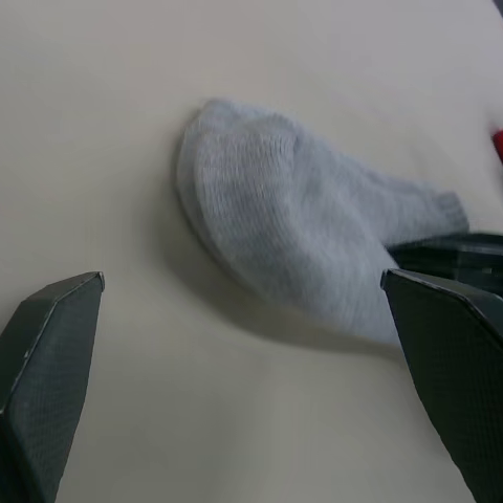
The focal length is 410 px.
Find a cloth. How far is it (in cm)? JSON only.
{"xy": [288, 212], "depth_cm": 11.1}
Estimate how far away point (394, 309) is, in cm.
9.6
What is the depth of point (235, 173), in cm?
11.4
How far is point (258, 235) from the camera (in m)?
0.110
